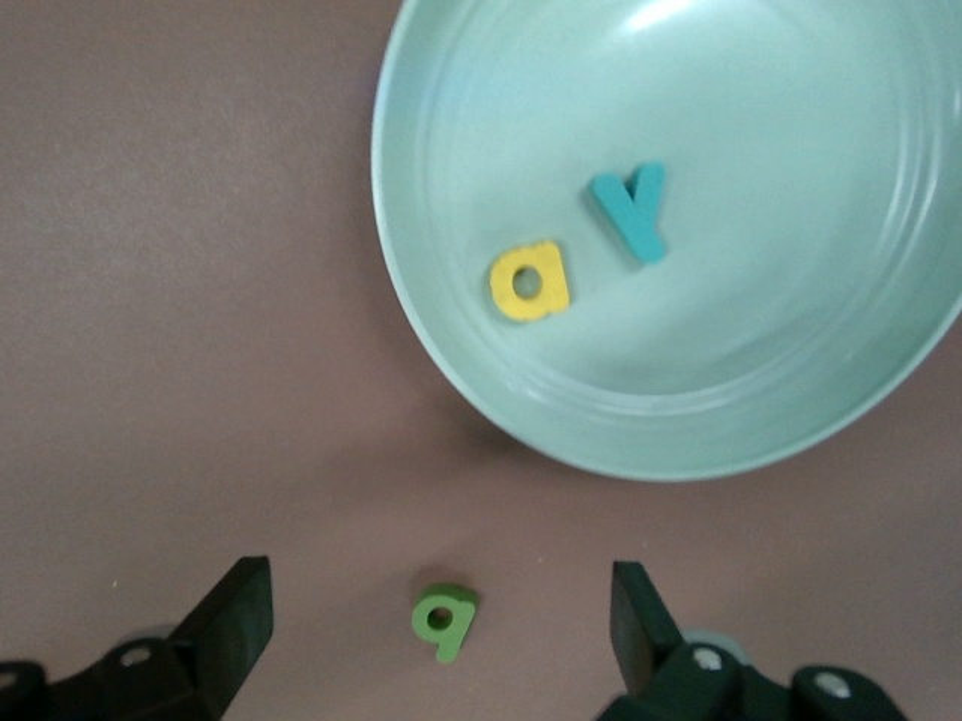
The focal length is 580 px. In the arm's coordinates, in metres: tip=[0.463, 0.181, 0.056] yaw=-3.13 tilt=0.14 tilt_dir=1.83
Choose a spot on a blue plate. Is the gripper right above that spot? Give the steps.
Blue plate: at (800, 123)
Going straight down, the gripper lands at: (449, 475)
Error right in the image: about 0.118 m
Error up in the image: about 0.127 m
Image right, in the arm's axes = (cos(yaw), sin(yaw)) = (cos(-3.13), sin(-3.13)) = (-1.000, -0.012)
Image up, in the arm's axes = (-sin(yaw), cos(yaw)) = (0.012, -1.000)
Move = error right * image right + error up * image up = 0.118 * (-1.000, -0.012) + 0.127 * (0.012, -1.000) = (-0.116, -0.128) m
Target = tip + move = (0.463, 0.181) + (-0.116, -0.128) = (0.347, 0.053) m
Length of the move = sqrt((-0.116)^2 + (-0.128)^2) = 0.173 m
Lined up (within 0.02 m)? 0.173 >= 0.02, so no
